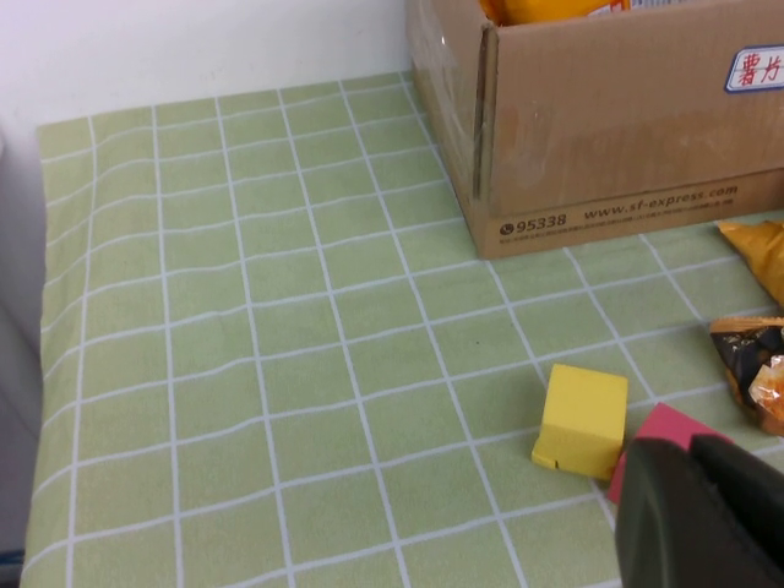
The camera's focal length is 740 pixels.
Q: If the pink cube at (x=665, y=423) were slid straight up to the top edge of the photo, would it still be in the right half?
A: yes
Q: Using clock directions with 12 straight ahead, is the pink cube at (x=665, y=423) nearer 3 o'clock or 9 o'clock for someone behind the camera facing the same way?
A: 3 o'clock
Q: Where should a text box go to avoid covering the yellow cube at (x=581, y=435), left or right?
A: left
